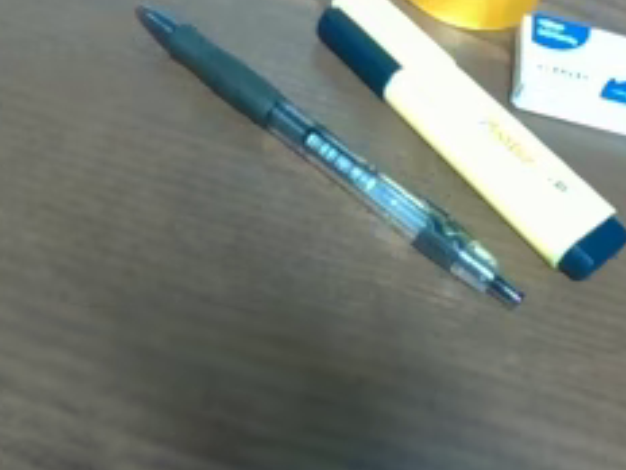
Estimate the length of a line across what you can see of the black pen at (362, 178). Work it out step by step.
True size ≈ 14.5 cm
Endpoints: (141, 6), (518, 299)
Size in pixels = √((518 - 141)² + (299 - 6)²) = 477 px
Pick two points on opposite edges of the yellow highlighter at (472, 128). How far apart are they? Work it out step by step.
True size ≈ 2.3 cm
Endpoints: (445, 157), (498, 103)
Size in pixels = √((498 - 445)² + (157 - 103)²) = 76 px
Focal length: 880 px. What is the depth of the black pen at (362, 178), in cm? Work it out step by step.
Distance = focal length × true size / size in pixels = 880 × 14.5 / 477 = 26.8 cm
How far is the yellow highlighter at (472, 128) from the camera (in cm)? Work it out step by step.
Distance = focal length × true size / size in pixels = 880 × 2.3 / 76 = 26.6 cm
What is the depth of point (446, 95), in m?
0.262
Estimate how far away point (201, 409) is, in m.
0.209
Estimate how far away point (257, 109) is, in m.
0.254
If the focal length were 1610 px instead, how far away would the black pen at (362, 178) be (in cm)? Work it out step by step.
Distance = focal length × true size / size in pixels = 1610 × 14.5 / 477 = 48.9 cm
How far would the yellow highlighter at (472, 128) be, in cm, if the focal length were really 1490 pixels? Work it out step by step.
Distance = focal length × true size / size in pixels = 1490 × 2.3 / 76 = 45.1 cm
